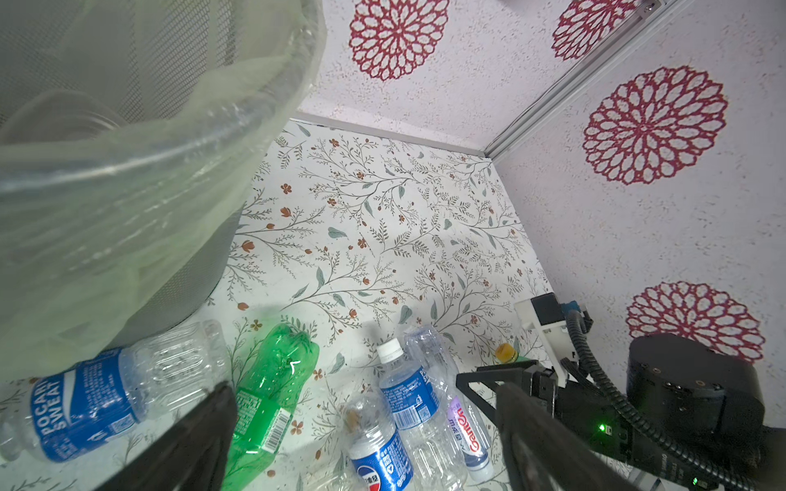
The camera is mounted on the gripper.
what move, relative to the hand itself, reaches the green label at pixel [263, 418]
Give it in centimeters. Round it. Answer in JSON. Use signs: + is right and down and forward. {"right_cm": -10, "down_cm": 15, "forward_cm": 9}
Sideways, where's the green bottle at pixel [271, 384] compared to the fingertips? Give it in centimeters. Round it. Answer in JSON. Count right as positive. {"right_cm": -10}
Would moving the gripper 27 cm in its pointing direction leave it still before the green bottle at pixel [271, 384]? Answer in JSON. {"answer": false}
